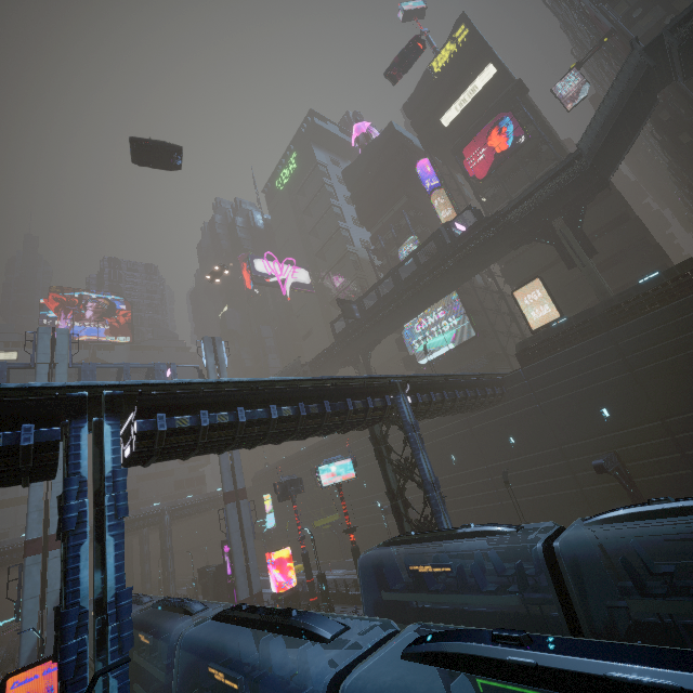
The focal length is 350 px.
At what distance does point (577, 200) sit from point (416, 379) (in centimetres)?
2053

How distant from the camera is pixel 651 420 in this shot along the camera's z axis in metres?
20.9

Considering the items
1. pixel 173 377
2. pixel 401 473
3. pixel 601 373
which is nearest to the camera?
pixel 401 473

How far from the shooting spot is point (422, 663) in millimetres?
4898

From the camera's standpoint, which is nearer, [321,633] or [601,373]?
[321,633]

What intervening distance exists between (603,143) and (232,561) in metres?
46.3

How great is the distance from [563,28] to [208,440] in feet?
251

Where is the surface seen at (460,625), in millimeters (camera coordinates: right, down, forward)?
(4240, 10348, 12859)

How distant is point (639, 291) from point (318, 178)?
66.9 meters

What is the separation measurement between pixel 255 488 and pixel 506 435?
44.8 meters

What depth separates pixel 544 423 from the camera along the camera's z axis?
25.4m

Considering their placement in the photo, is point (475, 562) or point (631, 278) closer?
point (475, 562)

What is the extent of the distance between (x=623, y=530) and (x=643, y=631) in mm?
16013

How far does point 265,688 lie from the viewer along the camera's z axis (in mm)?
7336

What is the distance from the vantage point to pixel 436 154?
49250 millimetres

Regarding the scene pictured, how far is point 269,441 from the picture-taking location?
1477 cm

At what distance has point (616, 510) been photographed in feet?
28.9

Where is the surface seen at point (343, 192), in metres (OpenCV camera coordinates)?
(-0.59, -33.57, 75.38)

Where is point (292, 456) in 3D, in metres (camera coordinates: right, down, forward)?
(-7.93, 16.27, 51.28)

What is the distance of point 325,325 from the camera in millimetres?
70062

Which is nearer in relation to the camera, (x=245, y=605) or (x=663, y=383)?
(x=245, y=605)

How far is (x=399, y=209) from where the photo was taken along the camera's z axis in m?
51.9

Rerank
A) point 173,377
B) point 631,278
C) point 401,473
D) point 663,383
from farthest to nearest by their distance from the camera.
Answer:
1. point 173,377
2. point 631,278
3. point 663,383
4. point 401,473
